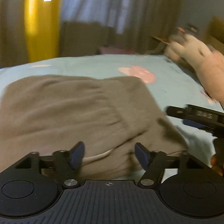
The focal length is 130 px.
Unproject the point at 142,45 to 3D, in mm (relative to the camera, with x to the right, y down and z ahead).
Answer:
(356, -780, 1351)

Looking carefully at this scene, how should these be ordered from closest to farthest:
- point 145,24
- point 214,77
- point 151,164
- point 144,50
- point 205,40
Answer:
point 151,164 < point 214,77 < point 205,40 < point 145,24 < point 144,50

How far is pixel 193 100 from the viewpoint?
0.411 m

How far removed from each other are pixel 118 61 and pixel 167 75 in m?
0.218

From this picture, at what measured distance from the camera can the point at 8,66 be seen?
80.2 centimetres

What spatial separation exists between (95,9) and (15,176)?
1279 millimetres

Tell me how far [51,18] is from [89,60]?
27.65 inches

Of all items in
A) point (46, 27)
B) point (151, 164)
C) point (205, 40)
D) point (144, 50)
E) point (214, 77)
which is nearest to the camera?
point (151, 164)

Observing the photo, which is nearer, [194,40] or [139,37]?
[194,40]

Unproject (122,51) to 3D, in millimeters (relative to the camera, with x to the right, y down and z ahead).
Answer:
(104, -596, 1172)

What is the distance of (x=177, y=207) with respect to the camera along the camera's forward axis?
4.0cm

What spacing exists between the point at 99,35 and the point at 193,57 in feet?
3.021

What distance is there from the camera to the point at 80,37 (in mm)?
1026

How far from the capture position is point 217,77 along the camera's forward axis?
0.421 metres

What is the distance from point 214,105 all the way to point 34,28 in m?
1.304

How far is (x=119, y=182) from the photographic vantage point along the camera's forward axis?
2.42 inches

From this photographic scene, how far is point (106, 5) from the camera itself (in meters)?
0.902

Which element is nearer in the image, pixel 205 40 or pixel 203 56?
pixel 203 56

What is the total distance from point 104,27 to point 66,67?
90.4 centimetres

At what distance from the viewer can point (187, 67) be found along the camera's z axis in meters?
0.580

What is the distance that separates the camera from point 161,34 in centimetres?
134.5

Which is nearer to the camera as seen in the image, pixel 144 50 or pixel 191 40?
pixel 191 40

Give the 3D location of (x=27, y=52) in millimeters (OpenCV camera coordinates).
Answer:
(-735, -524, 865)
